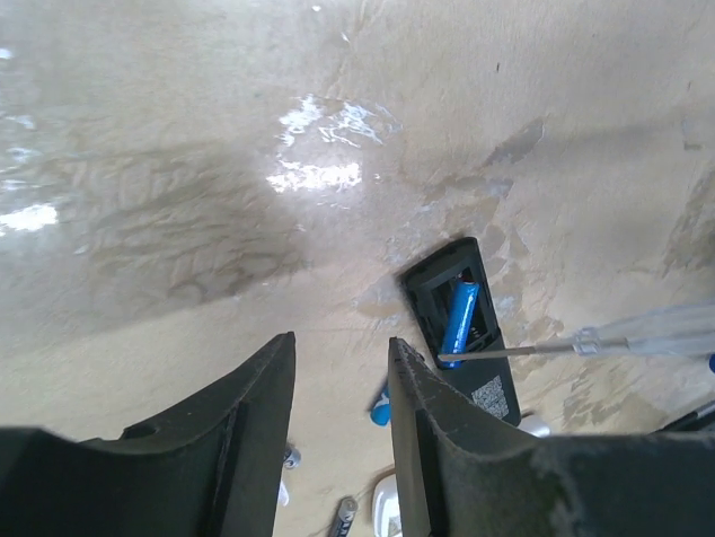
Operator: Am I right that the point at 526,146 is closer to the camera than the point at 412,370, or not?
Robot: No
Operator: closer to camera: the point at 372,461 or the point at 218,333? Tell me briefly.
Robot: The point at 218,333 is closer.
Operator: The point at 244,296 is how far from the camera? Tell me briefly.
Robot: It's about 16.9 cm away.
